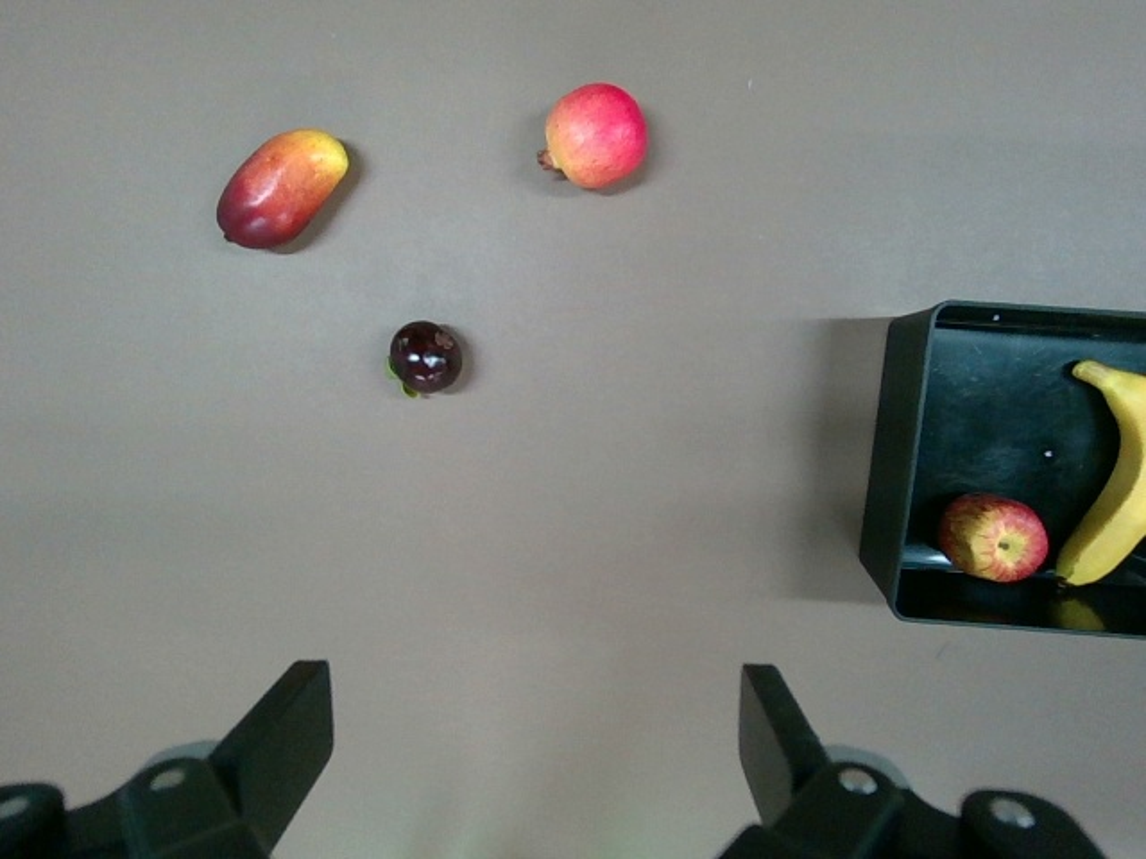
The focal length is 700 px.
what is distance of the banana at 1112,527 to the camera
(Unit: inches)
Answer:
It's about 22.4 inches away.
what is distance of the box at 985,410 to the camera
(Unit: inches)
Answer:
It's about 23.6 inches away.
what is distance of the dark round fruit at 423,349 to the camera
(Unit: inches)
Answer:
It's about 22.3 inches away.
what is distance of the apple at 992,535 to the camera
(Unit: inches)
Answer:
It's about 21.6 inches away.
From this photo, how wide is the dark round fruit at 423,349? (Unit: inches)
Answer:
Around 2.3 inches across.
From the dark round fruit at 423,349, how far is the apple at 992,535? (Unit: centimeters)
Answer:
Just about 48.1 centimeters.
